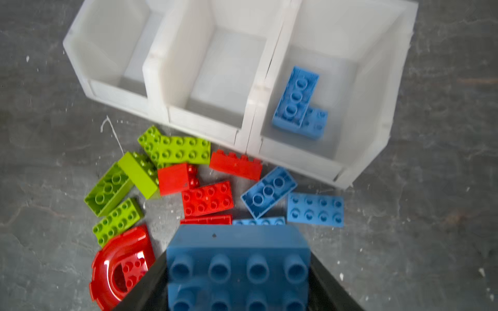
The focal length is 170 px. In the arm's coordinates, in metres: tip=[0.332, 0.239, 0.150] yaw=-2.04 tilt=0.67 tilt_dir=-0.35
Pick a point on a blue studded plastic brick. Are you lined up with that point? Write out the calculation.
Blue studded plastic brick: at (236, 242)
Where the gripper would land if lowered vertically: (248, 218)
Gap right in the image ≈ 0.002 m
Gap up in the image ≈ 0.012 m, after correcting for the viewing angle (in raw pixels, the point is below the landing spot)
Image right, in the arm's axes = (cos(yaw), sin(yaw)) = (cos(-2.04), sin(-2.04)) = (-0.452, -0.892)
Image up, in the arm's axes = (-sin(yaw), cos(yaw)) = (0.892, -0.452)
Move = gap right × image right + gap up × image up = 0.002 × (-0.452, -0.892) + 0.012 × (0.892, -0.452) = (0.010, -0.007) m
Goal = tip + move = (0.332, 0.239) + (0.010, -0.007) = (0.342, 0.232) m
Length of the move = √(0.010² + (-0.007)²) = 0.012 m
Lined up (within 0.02 m)? 0.012 < 0.02, so yes
